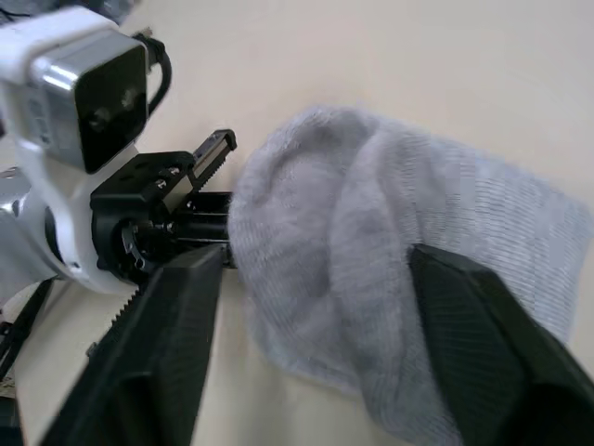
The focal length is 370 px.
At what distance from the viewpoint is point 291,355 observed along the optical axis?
0.128m

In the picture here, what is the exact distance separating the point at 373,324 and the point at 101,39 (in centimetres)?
11.8

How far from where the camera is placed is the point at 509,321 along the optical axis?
2.47 inches

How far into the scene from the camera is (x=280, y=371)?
14.4cm

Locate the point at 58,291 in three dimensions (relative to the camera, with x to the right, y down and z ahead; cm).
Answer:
(-17.5, 5.2, 26.3)

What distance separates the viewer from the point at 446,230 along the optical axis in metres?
0.104

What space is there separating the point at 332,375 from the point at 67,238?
0.110 m

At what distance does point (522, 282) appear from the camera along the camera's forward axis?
0.319 ft

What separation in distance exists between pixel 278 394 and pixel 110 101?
4.77 inches

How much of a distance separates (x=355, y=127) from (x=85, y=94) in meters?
0.082

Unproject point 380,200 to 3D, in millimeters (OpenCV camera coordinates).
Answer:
(21, -5, 95)

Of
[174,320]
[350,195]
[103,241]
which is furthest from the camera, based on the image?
[103,241]

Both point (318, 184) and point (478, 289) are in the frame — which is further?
point (318, 184)

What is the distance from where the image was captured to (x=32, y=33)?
4.08 inches

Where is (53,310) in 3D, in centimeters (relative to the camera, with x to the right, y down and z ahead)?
(-17.1, 6.4, 25.3)

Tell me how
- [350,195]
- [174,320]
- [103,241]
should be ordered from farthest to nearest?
1. [103,241]
2. [350,195]
3. [174,320]

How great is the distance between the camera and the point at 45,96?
0.103m

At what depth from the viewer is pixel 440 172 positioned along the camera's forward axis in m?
0.108

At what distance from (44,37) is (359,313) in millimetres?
117

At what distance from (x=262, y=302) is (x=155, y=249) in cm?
5.2

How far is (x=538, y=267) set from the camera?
9.9 centimetres

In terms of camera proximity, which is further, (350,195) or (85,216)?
(85,216)

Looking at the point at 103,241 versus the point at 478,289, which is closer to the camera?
the point at 478,289
